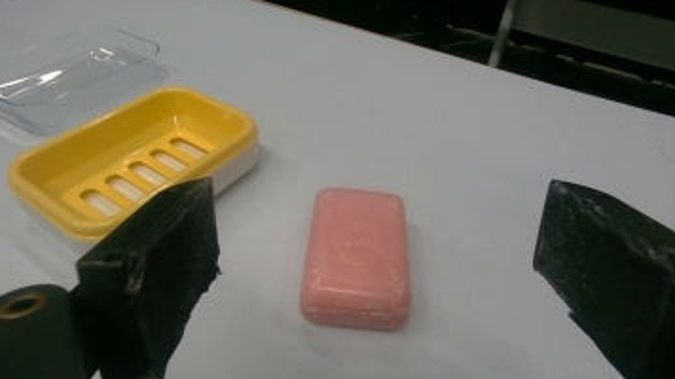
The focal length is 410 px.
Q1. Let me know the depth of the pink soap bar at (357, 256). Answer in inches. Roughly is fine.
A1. 8 inches.

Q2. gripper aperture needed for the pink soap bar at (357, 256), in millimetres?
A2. 52 millimetres.

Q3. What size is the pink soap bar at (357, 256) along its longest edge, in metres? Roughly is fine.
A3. 0.07 metres.

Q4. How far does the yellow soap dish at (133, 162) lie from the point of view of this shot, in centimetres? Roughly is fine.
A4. 27 centimetres.

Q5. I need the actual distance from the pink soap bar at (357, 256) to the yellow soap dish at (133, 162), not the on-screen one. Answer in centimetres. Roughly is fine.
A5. 17 centimetres.

